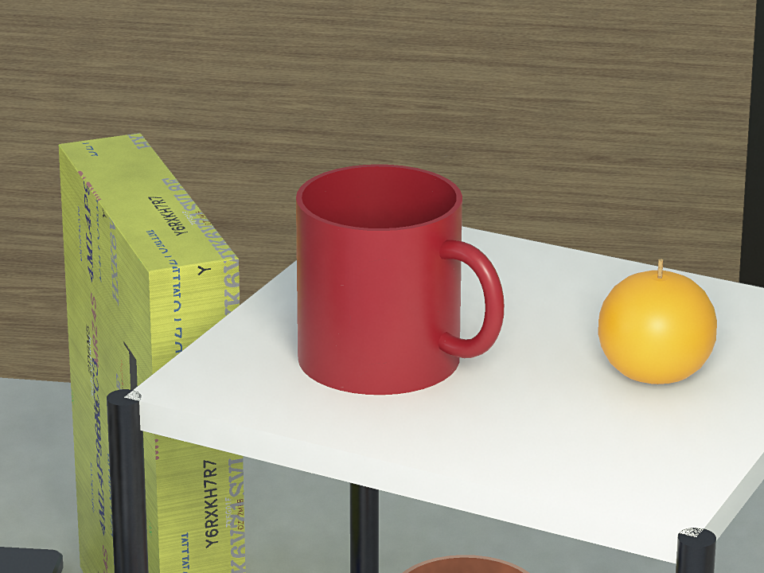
Straight-line distance, the box at x=130, y=329 to the mug at x=386, y=280: 0.25 metres.
Looking at the point at x=46, y=564 and the point at x=435, y=255, the one further back is the point at x=46, y=564.
Measured point to point, the point at x=496, y=145 and the point at x=46, y=564 are 2.82 metres apart.
